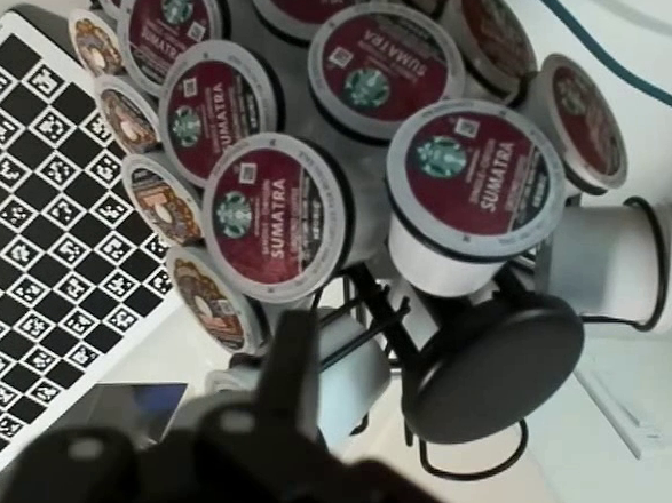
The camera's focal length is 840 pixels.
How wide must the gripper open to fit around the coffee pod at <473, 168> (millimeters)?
48 millimeters
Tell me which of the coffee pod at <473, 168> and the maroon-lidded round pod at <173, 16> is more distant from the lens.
the maroon-lidded round pod
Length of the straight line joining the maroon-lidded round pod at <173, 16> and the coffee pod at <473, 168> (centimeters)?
14.9 centimeters
